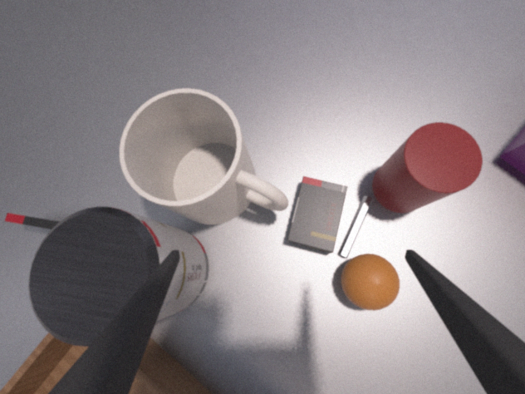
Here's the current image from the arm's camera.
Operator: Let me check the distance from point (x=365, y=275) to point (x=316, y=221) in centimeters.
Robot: roughly 5.7 centimetres
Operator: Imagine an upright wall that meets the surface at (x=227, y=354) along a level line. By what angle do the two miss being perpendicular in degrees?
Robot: roughly 0°
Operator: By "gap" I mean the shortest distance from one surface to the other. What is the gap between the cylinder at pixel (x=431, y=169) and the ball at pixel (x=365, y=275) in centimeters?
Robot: roughly 4.4 centimetres
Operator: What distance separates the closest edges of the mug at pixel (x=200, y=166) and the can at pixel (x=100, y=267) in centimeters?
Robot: roughly 1.1 centimetres
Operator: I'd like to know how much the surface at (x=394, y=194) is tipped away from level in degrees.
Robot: roughly 90°
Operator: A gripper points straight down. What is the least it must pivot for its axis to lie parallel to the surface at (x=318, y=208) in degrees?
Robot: roughly 90°
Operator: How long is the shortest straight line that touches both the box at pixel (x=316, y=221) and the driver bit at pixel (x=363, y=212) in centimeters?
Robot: roughly 0.6 centimetres
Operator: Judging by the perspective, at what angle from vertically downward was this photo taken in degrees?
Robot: roughly 14°
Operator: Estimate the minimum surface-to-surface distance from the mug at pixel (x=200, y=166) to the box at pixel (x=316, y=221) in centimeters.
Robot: roughly 1.4 centimetres
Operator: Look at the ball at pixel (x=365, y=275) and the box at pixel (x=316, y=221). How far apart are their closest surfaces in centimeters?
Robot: roughly 1.3 centimetres
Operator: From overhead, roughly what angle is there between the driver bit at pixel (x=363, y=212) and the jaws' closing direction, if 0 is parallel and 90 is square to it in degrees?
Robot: roughly 63°
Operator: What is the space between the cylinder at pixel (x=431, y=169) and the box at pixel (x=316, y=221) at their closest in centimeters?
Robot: roughly 2.5 centimetres
